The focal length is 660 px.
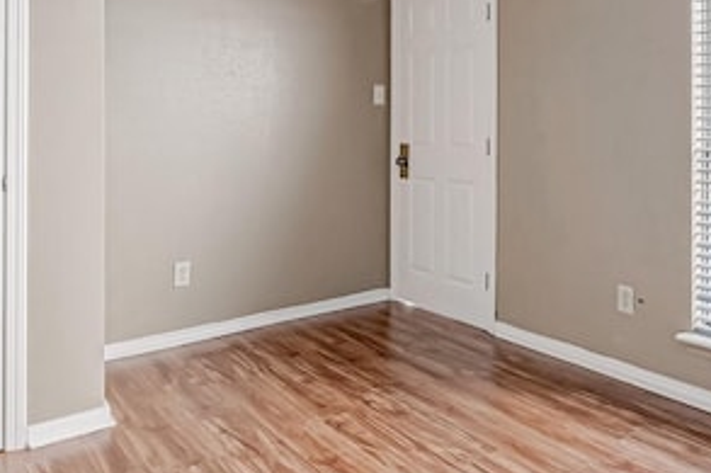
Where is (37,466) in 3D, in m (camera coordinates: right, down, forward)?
(-1.05, 0.75, 2.55)

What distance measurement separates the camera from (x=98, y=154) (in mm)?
2694

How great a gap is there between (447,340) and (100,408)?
1710 millimetres

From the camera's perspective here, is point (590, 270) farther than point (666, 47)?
Yes

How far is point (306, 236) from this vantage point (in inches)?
163

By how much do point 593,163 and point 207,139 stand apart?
2.06m

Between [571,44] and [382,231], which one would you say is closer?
[571,44]

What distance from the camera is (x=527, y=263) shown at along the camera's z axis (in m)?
3.48

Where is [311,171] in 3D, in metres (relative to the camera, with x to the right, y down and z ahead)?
(-0.24, -0.42, 4.09)

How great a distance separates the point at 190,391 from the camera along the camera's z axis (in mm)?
3124

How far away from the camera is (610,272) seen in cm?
303

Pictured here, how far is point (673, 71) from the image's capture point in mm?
2609

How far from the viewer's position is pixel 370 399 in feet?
9.75

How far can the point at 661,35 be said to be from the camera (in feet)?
8.61

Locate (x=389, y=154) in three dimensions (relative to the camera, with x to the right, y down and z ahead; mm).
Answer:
(245, -564, 4373)

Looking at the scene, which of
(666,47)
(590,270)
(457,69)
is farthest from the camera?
(457,69)

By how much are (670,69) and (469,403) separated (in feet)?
5.44

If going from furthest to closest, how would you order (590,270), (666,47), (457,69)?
1. (457,69)
2. (590,270)
3. (666,47)

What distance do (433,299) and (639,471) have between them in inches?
79.3

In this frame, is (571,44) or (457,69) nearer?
(571,44)

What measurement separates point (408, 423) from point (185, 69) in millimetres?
2143

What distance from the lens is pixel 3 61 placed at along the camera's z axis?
2.45m

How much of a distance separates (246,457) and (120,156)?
5.60ft
